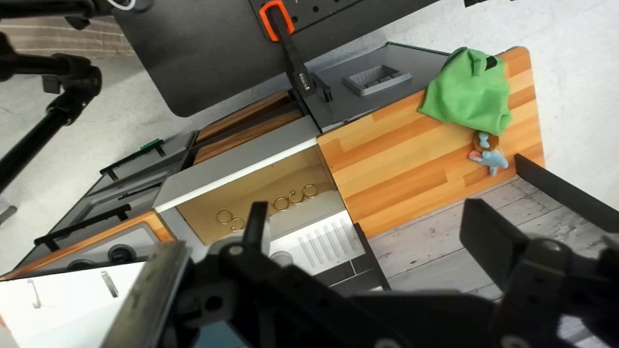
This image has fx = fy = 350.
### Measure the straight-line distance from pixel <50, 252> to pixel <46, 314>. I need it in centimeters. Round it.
12

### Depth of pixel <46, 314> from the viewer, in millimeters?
704

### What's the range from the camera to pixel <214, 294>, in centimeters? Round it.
11

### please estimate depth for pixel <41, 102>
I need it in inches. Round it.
46

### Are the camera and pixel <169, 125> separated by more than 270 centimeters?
no

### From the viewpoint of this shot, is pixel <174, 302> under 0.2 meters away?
yes

